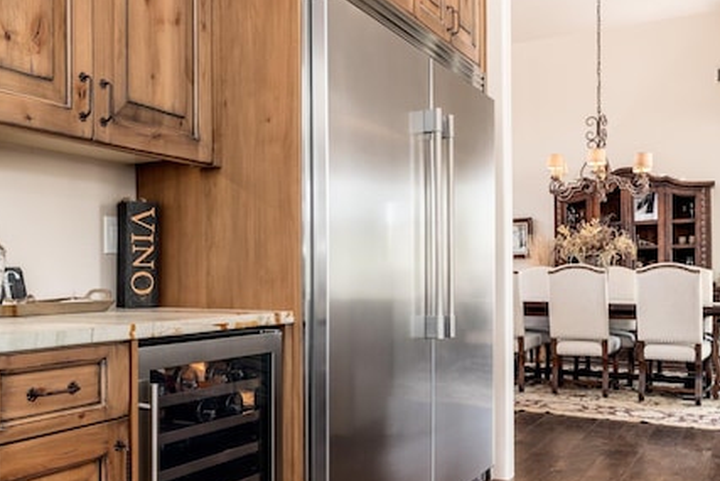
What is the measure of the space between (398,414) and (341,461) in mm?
383

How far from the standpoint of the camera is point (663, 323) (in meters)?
5.73

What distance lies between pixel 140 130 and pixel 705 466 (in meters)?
3.37

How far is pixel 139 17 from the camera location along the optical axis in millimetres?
2015

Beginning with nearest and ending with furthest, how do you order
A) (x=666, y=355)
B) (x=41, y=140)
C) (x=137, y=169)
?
1. (x=41, y=140)
2. (x=137, y=169)
3. (x=666, y=355)

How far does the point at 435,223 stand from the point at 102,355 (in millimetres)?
1565

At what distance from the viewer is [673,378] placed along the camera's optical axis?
6.57 meters

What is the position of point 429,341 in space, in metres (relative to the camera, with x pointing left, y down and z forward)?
(-0.25, 0.38, 2.75)

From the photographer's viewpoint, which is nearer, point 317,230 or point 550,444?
point 317,230

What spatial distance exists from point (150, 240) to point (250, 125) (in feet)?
1.60

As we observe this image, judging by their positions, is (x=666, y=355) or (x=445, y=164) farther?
(x=666, y=355)

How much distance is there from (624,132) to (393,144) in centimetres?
642

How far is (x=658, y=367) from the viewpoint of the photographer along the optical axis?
6.81 metres

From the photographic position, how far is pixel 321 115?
2.15m

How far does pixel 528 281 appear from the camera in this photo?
6.52 m

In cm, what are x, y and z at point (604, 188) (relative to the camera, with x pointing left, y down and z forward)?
(-234, -50, 738)

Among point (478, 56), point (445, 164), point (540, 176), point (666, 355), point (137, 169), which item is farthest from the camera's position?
point (540, 176)

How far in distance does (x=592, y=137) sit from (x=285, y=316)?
677 centimetres

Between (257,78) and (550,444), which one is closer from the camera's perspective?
(257,78)

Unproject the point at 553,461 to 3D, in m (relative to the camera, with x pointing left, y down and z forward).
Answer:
(-1.02, 1.17, 3.95)

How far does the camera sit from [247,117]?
7.31 ft

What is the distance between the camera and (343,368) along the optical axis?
2.20m

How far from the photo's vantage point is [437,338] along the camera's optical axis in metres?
2.71
